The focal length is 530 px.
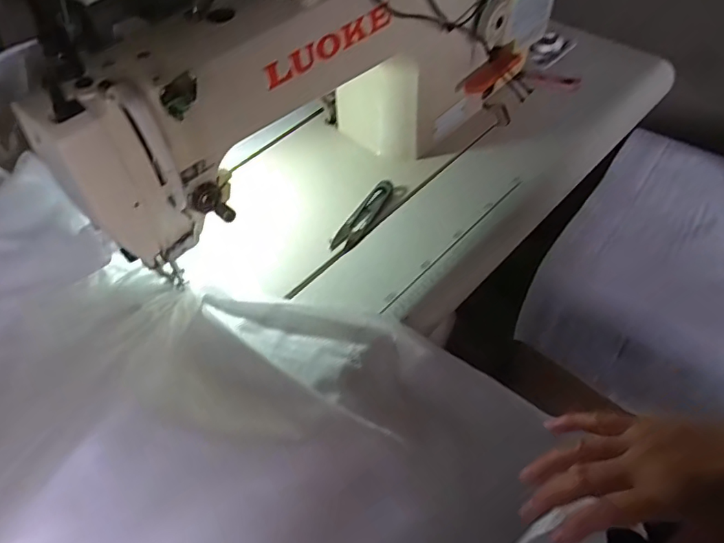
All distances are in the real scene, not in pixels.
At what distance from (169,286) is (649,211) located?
680 millimetres

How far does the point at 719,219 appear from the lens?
2.621ft

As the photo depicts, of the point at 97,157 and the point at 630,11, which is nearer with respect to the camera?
the point at 97,157

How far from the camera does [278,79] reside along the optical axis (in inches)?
15.17

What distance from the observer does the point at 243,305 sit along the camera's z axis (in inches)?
18.59

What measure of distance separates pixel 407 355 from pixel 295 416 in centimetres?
12.7

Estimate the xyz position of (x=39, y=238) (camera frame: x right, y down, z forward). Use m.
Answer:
(-0.261, -0.026, 0.409)

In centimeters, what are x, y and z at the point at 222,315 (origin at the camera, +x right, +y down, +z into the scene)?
(-12.8, 4.0, 47.2)

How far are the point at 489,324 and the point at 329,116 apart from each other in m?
0.728

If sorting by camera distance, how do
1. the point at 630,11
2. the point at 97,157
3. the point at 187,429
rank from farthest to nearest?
the point at 630,11 → the point at 187,429 → the point at 97,157

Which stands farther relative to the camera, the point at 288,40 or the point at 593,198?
the point at 593,198

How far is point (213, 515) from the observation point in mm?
336

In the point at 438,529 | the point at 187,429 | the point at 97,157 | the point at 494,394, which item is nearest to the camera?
the point at 97,157

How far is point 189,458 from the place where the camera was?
0.341 m

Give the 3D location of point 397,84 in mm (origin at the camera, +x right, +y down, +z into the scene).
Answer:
(34, -182, 514)

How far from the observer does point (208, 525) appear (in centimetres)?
33.2

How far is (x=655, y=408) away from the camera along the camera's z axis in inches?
32.93

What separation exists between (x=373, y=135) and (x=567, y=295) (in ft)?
1.319

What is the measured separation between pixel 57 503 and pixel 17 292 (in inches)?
6.50

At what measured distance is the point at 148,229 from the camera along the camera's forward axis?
38.1 cm

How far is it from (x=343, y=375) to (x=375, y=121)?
0.294 metres

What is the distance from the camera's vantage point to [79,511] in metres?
0.294

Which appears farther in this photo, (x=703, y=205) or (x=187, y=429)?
(x=703, y=205)
